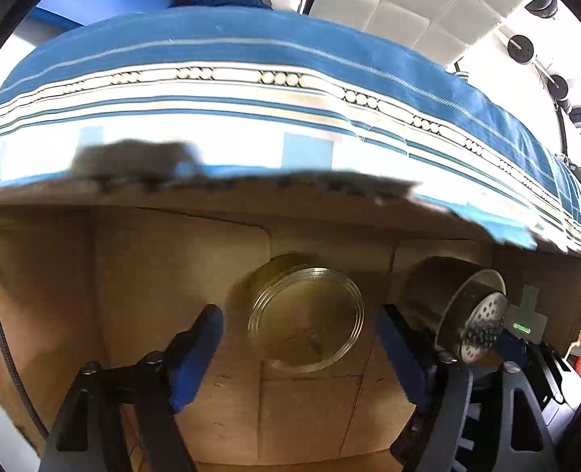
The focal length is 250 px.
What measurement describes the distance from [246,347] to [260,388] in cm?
3.7

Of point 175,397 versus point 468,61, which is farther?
point 468,61

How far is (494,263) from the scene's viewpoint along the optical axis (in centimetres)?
16.4

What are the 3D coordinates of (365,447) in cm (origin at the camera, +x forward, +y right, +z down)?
(17.6, 7.4, 21.5)

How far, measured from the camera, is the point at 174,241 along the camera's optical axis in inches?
4.92

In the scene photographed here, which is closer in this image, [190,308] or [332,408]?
[190,308]

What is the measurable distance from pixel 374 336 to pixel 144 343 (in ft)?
0.51

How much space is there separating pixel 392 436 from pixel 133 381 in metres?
0.25

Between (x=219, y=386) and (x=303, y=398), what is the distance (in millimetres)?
61

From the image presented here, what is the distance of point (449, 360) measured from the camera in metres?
0.07

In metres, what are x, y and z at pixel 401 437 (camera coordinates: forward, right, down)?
(0.054, 0.035, 0.066)

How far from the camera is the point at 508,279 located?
0.485 ft

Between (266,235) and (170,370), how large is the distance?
3.28 inches

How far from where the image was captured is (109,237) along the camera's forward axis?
4.69 inches

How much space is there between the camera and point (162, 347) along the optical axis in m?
0.13

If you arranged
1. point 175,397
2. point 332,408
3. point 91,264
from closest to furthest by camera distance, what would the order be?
1. point 175,397
2. point 91,264
3. point 332,408

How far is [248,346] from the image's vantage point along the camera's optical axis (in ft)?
0.46

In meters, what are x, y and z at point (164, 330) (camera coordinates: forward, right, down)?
(0.131, -0.078, 0.058)

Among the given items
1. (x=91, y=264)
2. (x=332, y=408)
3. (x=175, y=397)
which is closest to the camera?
(x=175, y=397)

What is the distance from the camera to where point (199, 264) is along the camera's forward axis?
129mm

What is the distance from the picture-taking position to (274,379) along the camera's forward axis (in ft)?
0.48
